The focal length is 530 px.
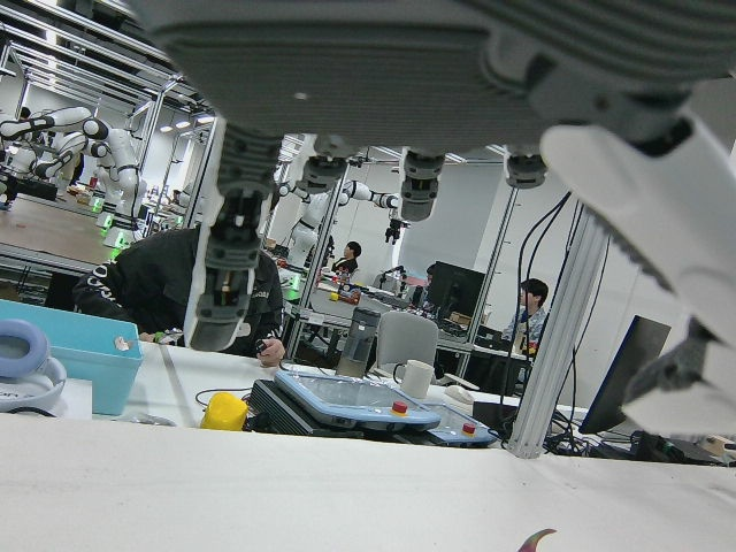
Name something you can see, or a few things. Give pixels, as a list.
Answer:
- fruit [535,538]

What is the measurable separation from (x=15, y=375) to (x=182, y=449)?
0.265 m

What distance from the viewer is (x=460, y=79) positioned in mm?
82

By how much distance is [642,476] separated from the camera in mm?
1085

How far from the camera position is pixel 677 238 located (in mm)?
80

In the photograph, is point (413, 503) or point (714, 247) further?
point (413, 503)

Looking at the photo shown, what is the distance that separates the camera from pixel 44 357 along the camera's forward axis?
73.4 cm

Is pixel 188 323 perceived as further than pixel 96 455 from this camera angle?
No

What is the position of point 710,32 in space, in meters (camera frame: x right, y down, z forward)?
(0.043, -0.030, 0.067)

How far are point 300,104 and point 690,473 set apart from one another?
1.437 m

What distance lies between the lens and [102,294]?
1.208 metres

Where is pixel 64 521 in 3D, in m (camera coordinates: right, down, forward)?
(-0.264, 0.215, 0.459)

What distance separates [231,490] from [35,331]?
378 millimetres

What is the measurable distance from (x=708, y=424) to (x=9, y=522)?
0.524m

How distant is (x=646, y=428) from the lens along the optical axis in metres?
0.122

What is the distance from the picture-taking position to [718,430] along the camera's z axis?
0.354 feet

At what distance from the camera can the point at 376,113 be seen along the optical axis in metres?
0.089

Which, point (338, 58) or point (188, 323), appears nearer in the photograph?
point (338, 58)
